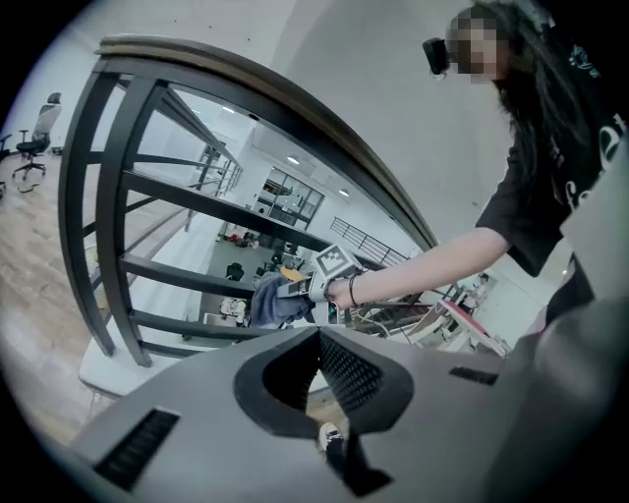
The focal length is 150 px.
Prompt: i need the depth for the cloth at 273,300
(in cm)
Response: It's roughly 34.2 cm from the lens.

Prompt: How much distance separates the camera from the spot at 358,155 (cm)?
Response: 29.3 cm, roughly.

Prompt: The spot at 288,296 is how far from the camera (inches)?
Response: The spot at 288,296 sits about 12.5 in away.

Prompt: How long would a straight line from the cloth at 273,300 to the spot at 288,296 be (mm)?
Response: Around 52 mm, point to point.

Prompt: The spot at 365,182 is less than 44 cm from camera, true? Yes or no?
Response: yes

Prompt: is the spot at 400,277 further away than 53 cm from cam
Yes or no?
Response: no

